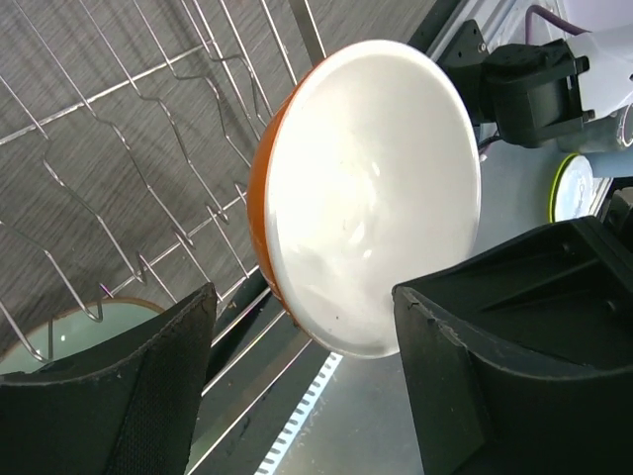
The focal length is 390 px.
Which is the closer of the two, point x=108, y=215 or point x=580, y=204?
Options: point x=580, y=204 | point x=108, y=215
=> point x=108, y=215
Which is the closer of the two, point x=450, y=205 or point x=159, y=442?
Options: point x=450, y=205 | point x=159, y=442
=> point x=159, y=442
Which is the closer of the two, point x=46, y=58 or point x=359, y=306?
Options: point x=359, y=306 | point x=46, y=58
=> point x=359, y=306
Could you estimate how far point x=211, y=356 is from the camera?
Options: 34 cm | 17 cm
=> 34 cm
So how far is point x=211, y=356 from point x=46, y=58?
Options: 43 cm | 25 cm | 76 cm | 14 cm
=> 25 cm
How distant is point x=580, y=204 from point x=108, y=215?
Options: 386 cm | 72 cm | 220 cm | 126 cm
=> 72 cm
